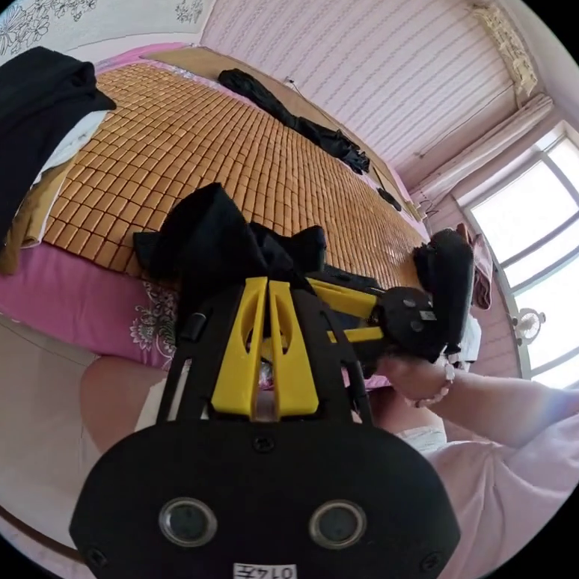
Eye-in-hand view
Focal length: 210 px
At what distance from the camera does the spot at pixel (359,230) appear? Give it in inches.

The depth is 33.8 in.

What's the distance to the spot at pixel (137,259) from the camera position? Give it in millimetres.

Roughly 304 mm.

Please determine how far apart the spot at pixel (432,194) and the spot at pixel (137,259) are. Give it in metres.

roughly 3.151 m

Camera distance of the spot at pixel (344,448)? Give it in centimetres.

Close to 4.8 cm.

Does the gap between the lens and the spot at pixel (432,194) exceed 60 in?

Yes

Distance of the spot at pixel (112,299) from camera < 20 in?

Yes

